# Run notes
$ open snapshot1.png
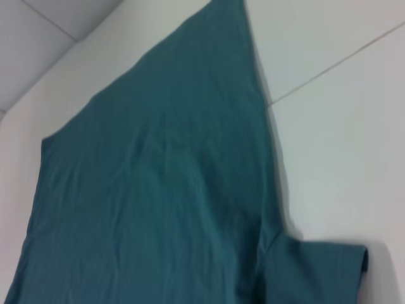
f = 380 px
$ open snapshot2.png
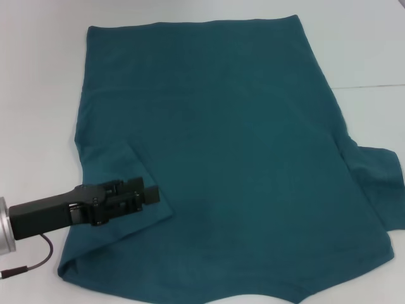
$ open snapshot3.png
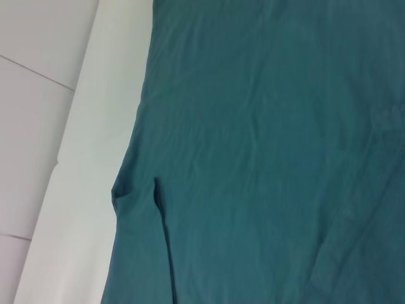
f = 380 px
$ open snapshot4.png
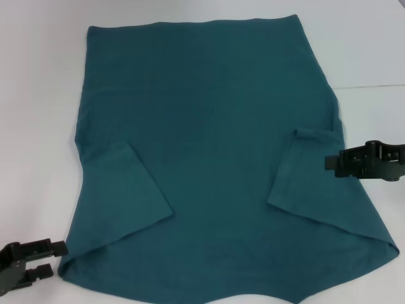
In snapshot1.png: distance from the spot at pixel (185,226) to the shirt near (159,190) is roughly 3.2 inches
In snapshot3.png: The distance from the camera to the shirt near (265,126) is 15.8 inches.
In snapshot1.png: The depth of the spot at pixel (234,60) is 20.2 inches.
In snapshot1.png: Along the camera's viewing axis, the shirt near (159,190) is 19.4 inches out.
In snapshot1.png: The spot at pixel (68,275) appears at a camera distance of 21.6 inches.
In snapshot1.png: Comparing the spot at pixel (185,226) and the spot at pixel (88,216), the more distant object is the spot at pixel (88,216).
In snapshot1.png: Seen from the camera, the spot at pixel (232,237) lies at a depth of 14.7 inches.
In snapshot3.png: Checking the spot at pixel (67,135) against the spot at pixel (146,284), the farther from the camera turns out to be the spot at pixel (67,135).
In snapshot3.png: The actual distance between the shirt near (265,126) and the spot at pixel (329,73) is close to 3.2 inches.
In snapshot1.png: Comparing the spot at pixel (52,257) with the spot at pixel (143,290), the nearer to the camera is the spot at pixel (143,290).
